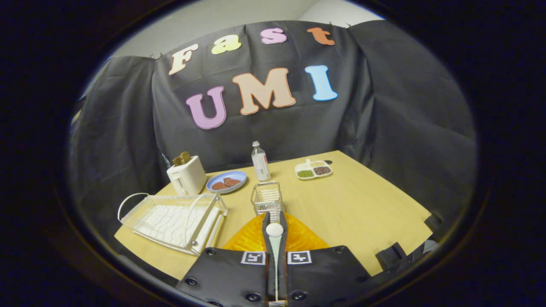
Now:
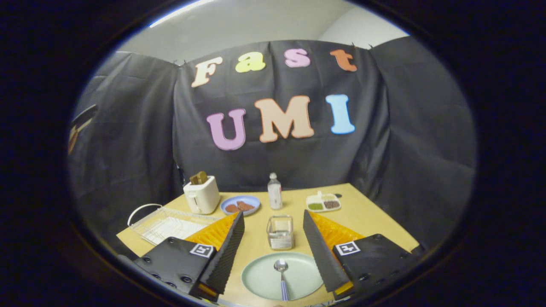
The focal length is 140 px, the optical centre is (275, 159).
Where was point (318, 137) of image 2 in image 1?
[300, 105]
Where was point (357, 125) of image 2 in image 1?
[339, 92]
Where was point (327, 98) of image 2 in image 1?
[307, 69]
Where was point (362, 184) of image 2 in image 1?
[352, 150]
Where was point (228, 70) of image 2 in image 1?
[204, 54]
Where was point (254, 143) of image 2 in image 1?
[235, 118]
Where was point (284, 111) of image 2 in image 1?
[263, 83]
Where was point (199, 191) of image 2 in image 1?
[182, 171]
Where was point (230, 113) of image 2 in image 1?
[209, 92]
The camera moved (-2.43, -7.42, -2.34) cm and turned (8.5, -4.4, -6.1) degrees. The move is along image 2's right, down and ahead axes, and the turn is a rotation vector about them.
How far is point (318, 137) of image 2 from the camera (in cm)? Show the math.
Match in image 1: (300, 105)
Lens distortion: too large to triangulate
Depth by eye ≈ 86.2 cm
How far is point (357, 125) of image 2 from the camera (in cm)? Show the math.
Match in image 1: (339, 92)
Lens distortion: too large to triangulate
Depth by eye ≈ 82.1 cm
